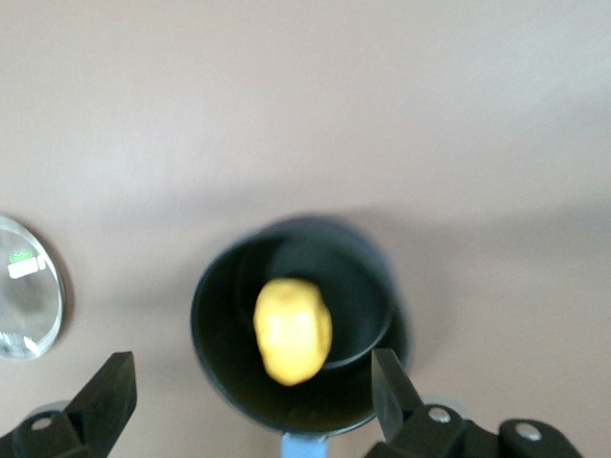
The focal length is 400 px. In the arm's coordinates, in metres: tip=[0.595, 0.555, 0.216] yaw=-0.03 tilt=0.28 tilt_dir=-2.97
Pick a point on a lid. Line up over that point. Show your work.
Lid: at (5, 290)
Going straight down, the gripper lands at: (330, 236)
Error right in the picture ~ -0.369 m
Error up in the picture ~ -0.081 m
Picture right, in the arm's axes = (cos(yaw), sin(yaw)) = (cos(-0.03), sin(-0.03)) = (1.000, -0.030)
Picture up, in the arm's axes = (-sin(yaw), cos(yaw)) = (0.030, 1.000)
Move = error right * picture right + error up * picture up = -0.369 * (1.000, -0.030) + (-0.081) * (0.030, 1.000) = (-0.371, -0.070) m
Target = tip + move = (0.595, 0.555) + (-0.371, -0.070) = (0.224, 0.485) m
Distance to move = sqrt((-0.371)**2 + (-0.070)**2) = 0.378 m
Lined up to begin with (within 0.02 m)? 0.378 >= 0.02, so no
